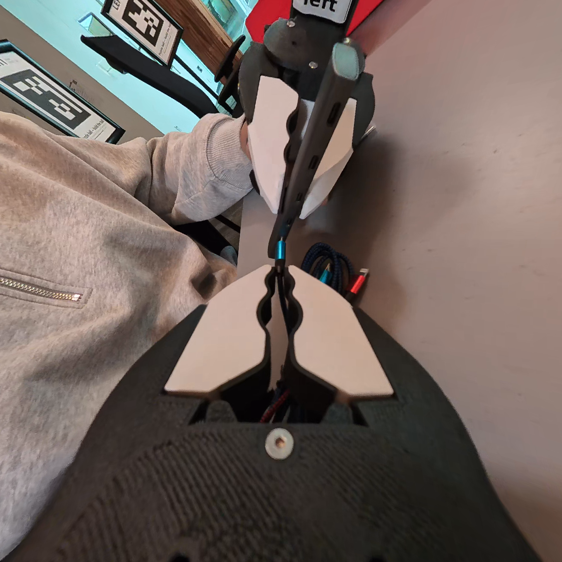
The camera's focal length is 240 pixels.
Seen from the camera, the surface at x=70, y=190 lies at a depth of 10 inches.
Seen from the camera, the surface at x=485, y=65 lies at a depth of 6 inches.
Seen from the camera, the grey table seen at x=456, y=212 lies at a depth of 5 inches.
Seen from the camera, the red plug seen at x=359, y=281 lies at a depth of 6 inches.
